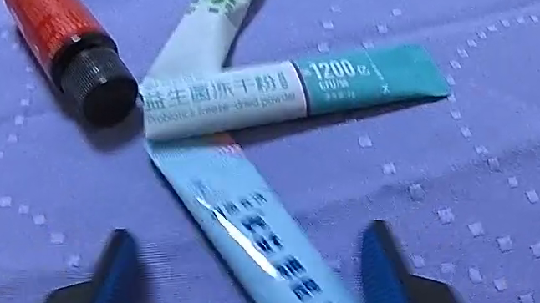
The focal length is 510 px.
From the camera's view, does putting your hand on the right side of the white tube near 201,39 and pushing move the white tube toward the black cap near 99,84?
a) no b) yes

b)

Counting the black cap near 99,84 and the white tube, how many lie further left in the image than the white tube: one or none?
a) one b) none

a)

